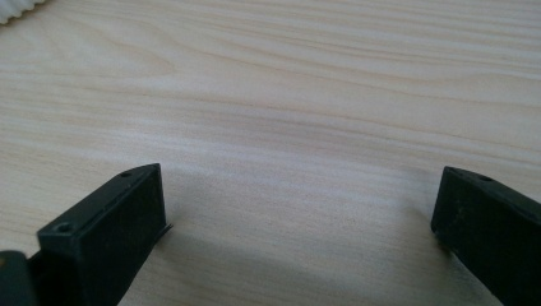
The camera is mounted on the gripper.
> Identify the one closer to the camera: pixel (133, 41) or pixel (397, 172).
pixel (397, 172)
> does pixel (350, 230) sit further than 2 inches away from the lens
yes
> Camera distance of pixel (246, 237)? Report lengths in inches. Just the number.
4.7
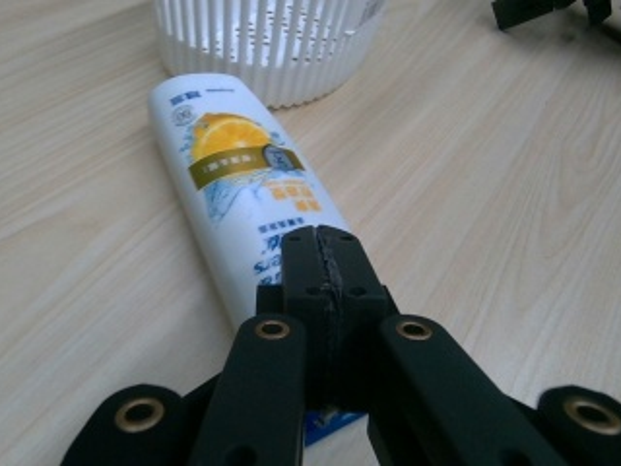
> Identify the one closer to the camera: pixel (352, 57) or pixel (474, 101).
pixel (352, 57)
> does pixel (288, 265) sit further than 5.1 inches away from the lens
no
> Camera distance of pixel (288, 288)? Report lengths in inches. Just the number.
3.2
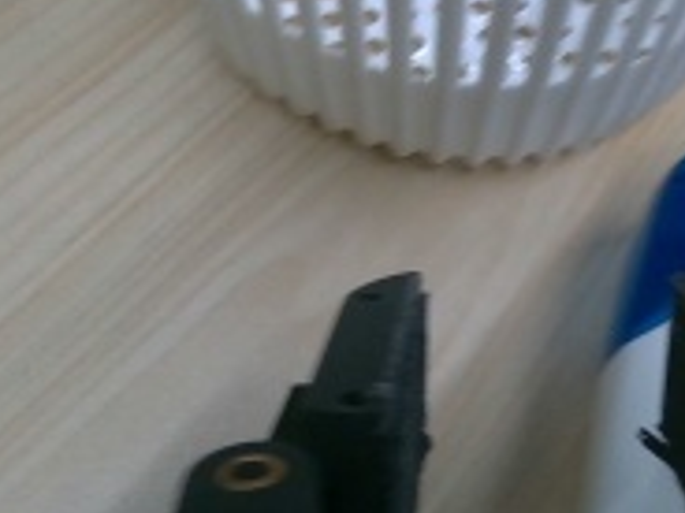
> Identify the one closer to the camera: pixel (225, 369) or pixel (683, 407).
pixel (683, 407)
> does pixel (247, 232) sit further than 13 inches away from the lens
no
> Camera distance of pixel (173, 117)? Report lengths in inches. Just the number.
6.9
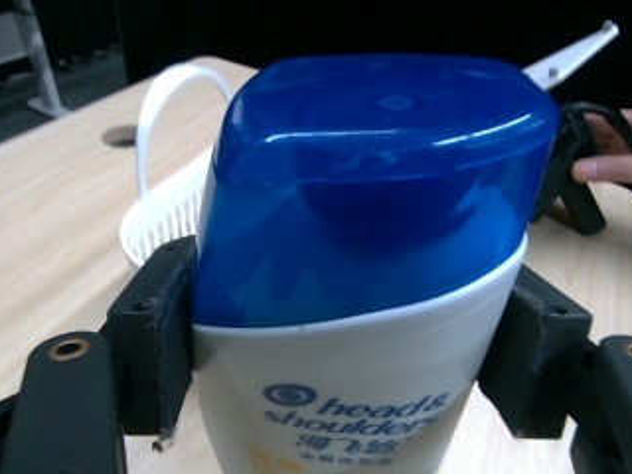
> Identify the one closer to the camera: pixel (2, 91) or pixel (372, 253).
pixel (372, 253)
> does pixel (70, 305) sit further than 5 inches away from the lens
yes
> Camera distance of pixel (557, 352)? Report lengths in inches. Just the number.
2.9
